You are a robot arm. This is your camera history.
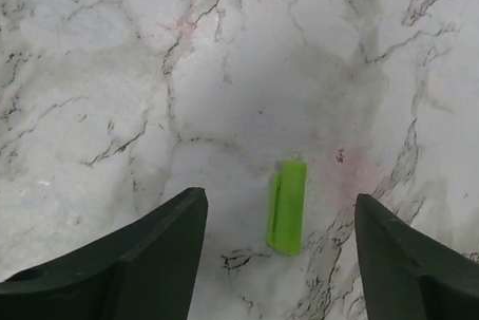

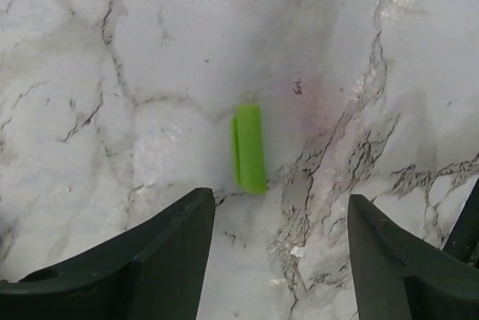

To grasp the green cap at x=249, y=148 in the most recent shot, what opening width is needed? 1.6 centimeters.
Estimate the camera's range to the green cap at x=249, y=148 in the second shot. 19.6 centimeters.
